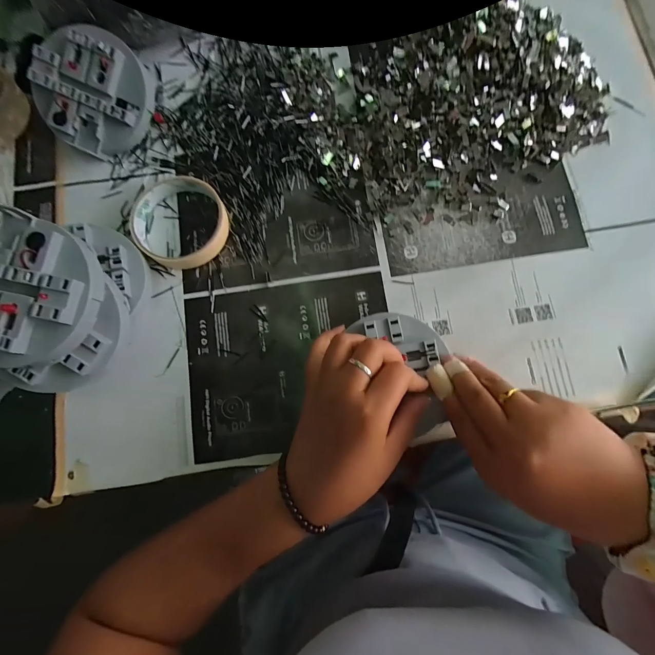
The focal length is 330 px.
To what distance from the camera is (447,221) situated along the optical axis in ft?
1.017

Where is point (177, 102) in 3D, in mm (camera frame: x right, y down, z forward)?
(-152, -228, 335)

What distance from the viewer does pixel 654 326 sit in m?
0.284

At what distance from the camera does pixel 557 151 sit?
1.035ft

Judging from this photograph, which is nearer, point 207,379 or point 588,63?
point 207,379

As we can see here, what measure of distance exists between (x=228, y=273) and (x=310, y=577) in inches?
13.20

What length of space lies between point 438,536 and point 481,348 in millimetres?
217

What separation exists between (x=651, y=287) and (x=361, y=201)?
0.269m

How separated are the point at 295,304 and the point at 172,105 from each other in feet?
0.797

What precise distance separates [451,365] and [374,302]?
85mm

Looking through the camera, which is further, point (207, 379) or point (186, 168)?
point (186, 168)

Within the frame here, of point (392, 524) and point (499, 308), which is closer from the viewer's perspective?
point (499, 308)

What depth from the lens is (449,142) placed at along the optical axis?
315 millimetres

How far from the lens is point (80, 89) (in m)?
0.294

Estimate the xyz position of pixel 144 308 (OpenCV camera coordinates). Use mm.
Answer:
(-156, -16, 282)

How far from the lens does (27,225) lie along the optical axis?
224 mm

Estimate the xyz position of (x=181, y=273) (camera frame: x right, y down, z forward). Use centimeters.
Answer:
(-13.5, -5.0, 30.5)

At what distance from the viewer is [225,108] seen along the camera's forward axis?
0.328m

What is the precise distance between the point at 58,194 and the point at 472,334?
0.408 meters

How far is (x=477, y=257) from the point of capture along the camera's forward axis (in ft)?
0.991

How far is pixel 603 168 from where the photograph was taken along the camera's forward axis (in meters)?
0.312
